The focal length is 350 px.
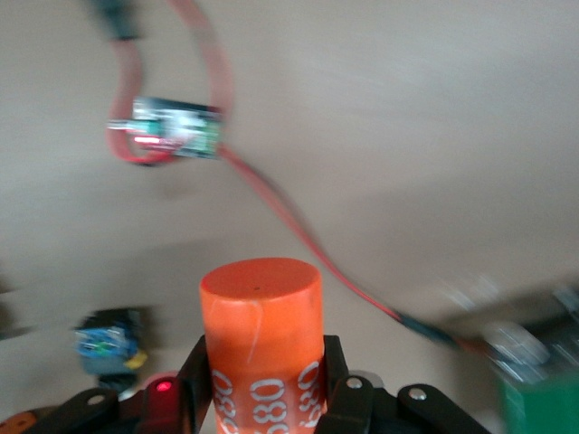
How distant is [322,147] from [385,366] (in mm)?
193

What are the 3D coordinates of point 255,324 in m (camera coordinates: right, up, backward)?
(-0.013, -0.036, -0.121)

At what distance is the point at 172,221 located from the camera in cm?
26.1

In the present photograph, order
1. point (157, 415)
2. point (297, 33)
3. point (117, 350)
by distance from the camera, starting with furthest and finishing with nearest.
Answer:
point (117, 350)
point (297, 33)
point (157, 415)

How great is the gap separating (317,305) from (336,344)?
25 mm

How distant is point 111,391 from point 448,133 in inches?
9.80

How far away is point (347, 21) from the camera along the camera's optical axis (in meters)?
0.229

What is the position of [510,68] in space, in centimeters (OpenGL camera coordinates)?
(15.1, 10.6, -24.0)

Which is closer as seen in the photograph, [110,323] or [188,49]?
[188,49]

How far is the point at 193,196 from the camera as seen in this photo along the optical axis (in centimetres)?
25.6

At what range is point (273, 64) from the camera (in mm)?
235

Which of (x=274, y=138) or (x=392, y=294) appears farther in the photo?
(x=392, y=294)

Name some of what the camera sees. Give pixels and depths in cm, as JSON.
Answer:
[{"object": "orange cylinder", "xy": [261, 316], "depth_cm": 12.0}]

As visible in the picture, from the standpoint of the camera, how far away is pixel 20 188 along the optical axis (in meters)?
0.251

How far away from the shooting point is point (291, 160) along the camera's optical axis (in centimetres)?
25.2

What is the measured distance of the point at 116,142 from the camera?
244 mm

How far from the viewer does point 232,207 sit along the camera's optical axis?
260mm

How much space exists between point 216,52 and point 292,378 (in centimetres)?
20.5
